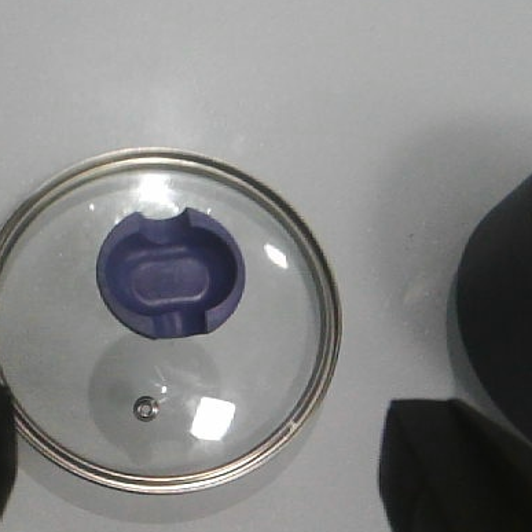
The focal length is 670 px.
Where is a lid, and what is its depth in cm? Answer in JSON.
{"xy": [157, 320], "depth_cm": 26.8}
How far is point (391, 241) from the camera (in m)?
0.359
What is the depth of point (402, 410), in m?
0.104
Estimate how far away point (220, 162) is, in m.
0.357
